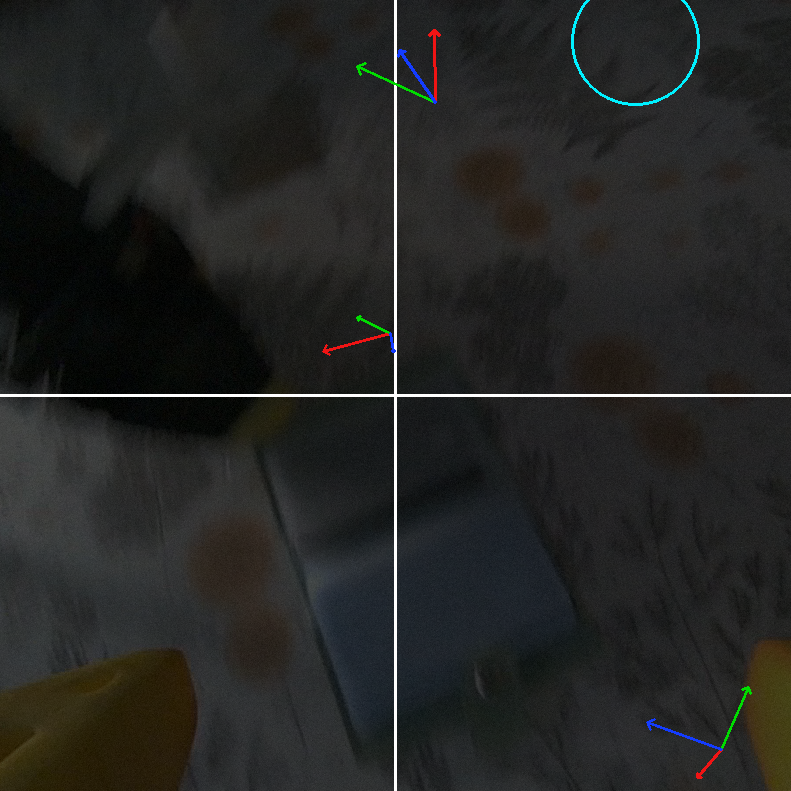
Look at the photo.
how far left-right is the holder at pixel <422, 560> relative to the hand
Maybe 0.6 inches left.

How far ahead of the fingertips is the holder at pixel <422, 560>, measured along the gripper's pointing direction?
About 6.4 inches, forward only.

